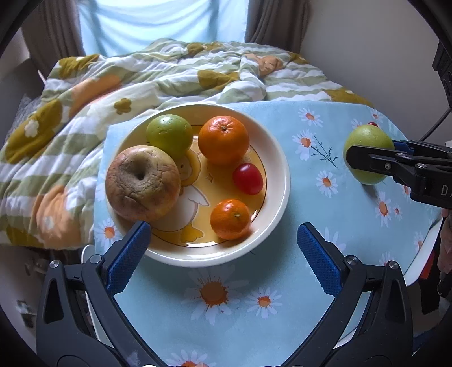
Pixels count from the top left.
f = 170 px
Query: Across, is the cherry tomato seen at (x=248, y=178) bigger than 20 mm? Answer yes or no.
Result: Yes
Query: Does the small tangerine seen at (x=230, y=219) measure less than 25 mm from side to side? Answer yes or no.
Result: No
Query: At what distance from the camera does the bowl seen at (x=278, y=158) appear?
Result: Approximately 190 mm
